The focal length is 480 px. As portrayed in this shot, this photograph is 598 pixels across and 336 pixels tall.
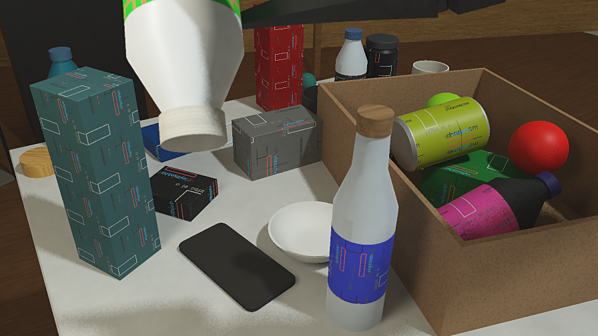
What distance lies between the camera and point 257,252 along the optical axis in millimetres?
577

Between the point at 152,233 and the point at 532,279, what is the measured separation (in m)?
0.416

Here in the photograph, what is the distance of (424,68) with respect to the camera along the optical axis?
3.186ft

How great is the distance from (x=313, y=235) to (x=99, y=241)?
251 mm

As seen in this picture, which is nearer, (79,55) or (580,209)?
(580,209)

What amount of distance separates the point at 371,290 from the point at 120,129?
294 millimetres

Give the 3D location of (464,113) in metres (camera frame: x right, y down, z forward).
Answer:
(0.208, -0.069, 0.607)

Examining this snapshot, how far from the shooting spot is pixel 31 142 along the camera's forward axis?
8.521 ft

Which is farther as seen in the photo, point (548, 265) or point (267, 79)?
point (267, 79)

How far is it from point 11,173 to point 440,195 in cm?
229.9

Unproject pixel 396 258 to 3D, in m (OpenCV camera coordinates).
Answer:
(0.113, 0.104, 0.555)

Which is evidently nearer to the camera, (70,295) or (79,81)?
(79,81)

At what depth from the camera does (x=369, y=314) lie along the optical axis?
47.8 centimetres

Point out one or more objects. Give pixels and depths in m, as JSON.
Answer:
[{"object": "box", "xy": [276, 141], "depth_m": 0.714}]

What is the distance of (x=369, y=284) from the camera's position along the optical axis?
1.493 ft

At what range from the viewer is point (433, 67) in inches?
38.05

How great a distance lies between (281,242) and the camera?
59.1 centimetres

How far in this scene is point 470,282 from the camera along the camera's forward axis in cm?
45.1
